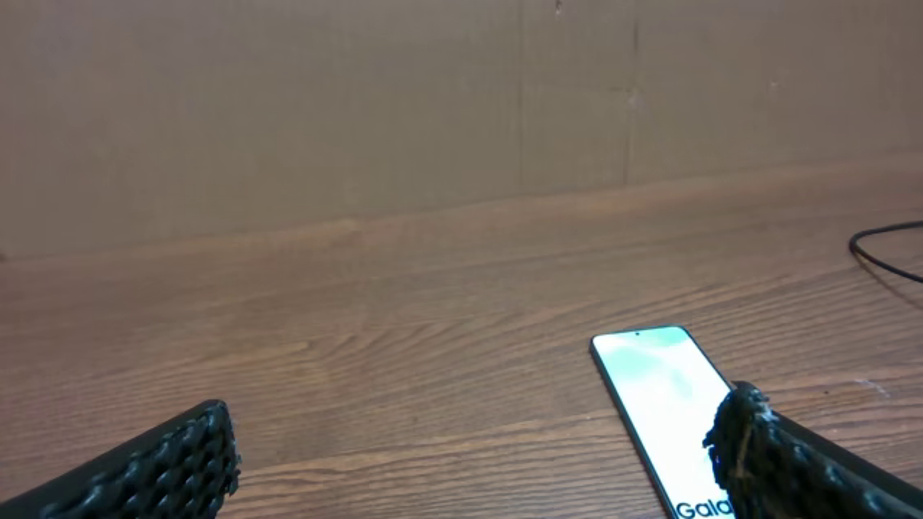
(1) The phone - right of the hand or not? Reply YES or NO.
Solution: YES
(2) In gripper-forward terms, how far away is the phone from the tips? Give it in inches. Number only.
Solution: 7.0
